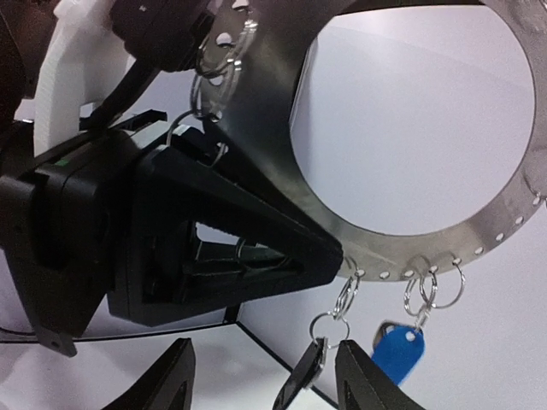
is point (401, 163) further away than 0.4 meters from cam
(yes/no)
yes
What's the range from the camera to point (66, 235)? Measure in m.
0.058 meters
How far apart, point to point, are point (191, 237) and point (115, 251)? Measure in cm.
4.2 centimeters
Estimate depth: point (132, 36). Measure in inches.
2.4 inches
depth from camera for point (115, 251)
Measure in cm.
8.3 centimeters
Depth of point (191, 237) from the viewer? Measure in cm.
12.2 centimeters
